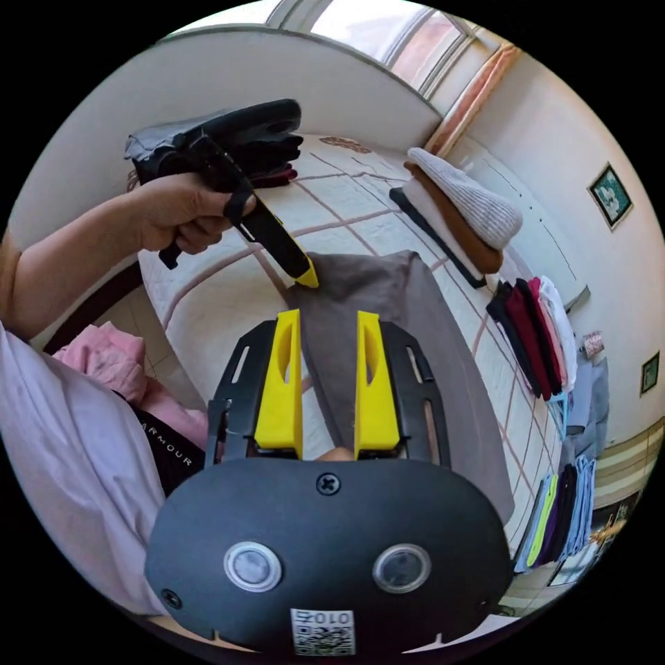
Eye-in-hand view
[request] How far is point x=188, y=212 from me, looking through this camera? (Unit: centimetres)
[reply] ~11.5 cm
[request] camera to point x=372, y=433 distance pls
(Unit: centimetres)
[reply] ~6.4 cm
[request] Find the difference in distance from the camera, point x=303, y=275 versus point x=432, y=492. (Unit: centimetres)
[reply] ~15.8 cm
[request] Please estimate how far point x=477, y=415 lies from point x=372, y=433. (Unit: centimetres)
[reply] ~31.9 cm
